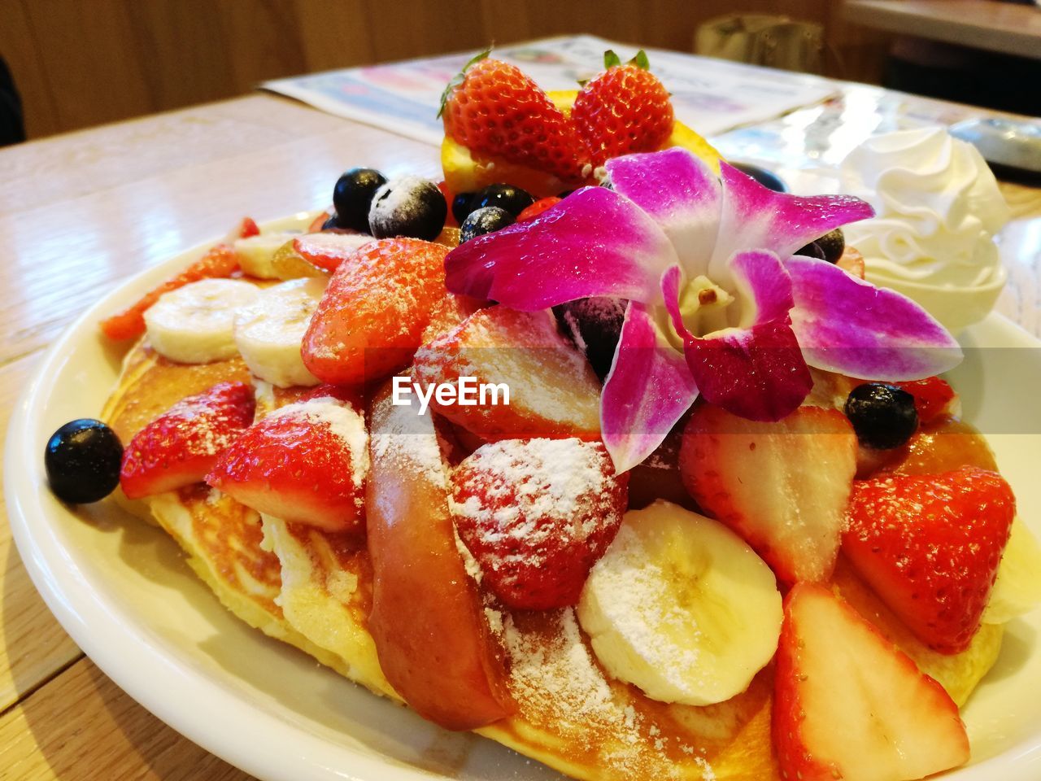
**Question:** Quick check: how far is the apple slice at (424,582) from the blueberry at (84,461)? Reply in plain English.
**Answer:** Somewhere around 8.1 cm.

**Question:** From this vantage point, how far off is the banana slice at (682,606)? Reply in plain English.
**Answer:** The camera is 17.2 cm from the banana slice at (682,606).

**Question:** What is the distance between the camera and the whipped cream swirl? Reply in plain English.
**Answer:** I'd estimate 29.0 cm.

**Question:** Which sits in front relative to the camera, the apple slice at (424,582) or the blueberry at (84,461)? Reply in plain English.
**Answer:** It's the apple slice.

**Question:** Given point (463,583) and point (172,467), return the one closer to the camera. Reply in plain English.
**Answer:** Point (463,583), I think.

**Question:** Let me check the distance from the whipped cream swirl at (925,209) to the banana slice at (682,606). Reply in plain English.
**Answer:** Straight line: 16.6 cm.

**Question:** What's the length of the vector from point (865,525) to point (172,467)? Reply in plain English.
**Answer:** 12.5 cm or so.

